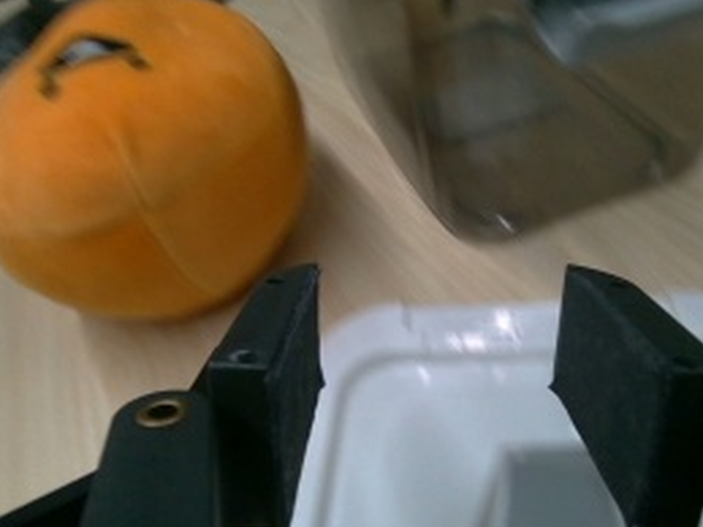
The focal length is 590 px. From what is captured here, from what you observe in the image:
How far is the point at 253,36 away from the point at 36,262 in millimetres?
107

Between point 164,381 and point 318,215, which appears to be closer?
point 164,381

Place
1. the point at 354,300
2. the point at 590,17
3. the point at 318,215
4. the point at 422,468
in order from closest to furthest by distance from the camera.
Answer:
the point at 590,17 < the point at 422,468 < the point at 354,300 < the point at 318,215

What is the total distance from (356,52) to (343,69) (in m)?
0.06

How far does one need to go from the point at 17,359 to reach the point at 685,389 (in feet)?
0.82

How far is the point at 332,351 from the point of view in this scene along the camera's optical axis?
0.20 metres

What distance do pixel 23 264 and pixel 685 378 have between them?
18.8 cm

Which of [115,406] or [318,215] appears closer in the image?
[115,406]

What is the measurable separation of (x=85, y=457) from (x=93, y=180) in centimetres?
9.9

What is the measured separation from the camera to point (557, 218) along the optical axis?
24.5 centimetres

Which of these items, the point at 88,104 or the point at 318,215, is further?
the point at 318,215

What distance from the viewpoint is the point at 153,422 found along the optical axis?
68 millimetres

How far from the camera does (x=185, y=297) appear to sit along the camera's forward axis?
0.697 ft

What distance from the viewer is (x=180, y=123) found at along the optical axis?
17.9cm

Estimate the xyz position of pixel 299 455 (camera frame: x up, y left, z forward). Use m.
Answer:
(-0.028, 0.007, 0.086)

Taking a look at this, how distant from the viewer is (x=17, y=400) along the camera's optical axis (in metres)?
0.23

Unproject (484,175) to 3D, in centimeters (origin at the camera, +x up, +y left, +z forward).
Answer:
(3.3, -4.9, 21.6)

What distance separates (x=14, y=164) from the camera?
0.18 meters

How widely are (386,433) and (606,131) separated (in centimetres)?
13.6

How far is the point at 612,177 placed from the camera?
0.776 feet

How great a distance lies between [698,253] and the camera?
22.2cm

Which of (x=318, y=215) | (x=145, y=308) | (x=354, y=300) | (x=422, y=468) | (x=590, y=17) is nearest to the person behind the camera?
(x=590, y=17)

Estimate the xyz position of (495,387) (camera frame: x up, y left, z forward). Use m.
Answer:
(-0.039, -0.045, 0.183)
